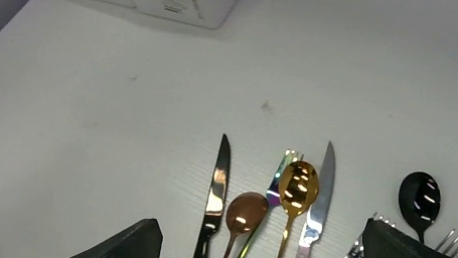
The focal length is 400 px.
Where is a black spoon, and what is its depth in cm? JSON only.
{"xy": [420, 197], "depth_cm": 37.1}
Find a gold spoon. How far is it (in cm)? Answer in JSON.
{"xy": [298, 187], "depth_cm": 39.4}
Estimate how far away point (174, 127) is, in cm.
48.0
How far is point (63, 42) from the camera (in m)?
0.589
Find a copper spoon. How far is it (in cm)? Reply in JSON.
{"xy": [245, 212], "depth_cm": 40.1}
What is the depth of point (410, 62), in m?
0.463
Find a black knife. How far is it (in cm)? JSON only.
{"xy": [207, 230], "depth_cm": 40.9}
